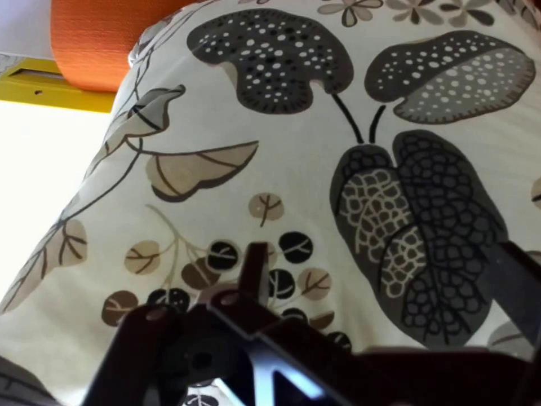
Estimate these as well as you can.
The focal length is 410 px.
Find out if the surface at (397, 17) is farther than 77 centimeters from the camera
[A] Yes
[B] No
[B]
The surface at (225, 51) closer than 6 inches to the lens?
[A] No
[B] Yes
[A]
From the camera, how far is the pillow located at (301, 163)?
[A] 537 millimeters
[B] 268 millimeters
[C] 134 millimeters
[B]
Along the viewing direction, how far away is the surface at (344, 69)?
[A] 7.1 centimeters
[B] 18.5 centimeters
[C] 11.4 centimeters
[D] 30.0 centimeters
[D]
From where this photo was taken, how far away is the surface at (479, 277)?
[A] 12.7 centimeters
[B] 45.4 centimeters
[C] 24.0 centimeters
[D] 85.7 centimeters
[C]
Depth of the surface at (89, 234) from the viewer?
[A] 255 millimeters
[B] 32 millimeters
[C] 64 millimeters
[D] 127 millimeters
[A]
